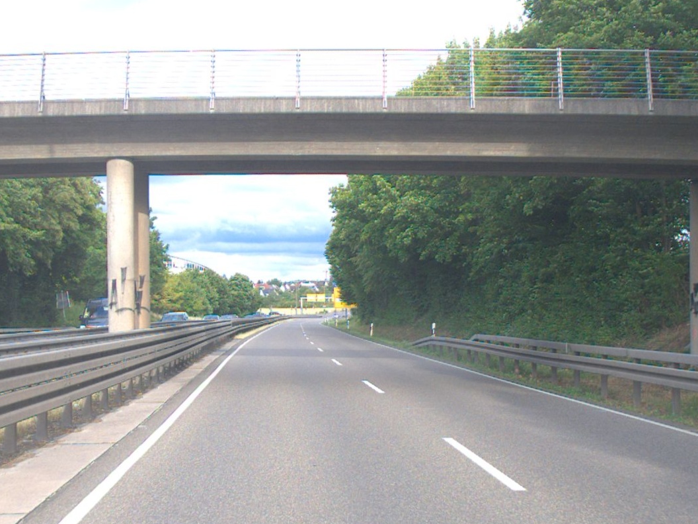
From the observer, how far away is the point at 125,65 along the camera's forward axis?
22.5 meters

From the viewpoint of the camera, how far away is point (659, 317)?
32455 mm

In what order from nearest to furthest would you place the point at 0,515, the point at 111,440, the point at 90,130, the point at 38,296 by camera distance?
the point at 0,515 < the point at 111,440 < the point at 90,130 < the point at 38,296

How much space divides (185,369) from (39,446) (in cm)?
1654

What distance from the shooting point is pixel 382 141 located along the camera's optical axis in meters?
23.5

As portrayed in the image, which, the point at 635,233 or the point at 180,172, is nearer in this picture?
the point at 180,172

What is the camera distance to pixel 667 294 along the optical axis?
31.9 m

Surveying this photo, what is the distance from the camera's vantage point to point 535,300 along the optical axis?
144ft

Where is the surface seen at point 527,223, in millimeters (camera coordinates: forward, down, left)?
(42428, -1450, -7029)

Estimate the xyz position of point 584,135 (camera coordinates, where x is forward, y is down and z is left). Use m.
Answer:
(23.24, -2.58, -5.05)

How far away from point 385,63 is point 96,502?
15.3 m

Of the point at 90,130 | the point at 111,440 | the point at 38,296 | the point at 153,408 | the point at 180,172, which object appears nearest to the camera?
the point at 111,440

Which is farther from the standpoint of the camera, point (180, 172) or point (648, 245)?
point (648, 245)

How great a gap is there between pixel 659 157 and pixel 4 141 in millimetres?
14332

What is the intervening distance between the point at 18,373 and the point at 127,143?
1349 centimetres

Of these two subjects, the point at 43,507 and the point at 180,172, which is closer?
the point at 43,507

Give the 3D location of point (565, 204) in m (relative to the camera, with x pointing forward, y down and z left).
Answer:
(41.40, -2.10, -8.31)

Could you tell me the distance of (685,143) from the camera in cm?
2332

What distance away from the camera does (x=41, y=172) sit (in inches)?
1043

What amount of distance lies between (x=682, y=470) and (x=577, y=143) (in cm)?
1348

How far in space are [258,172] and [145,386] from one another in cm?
732

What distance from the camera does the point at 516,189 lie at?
38553 mm

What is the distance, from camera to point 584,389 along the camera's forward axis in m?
23.3
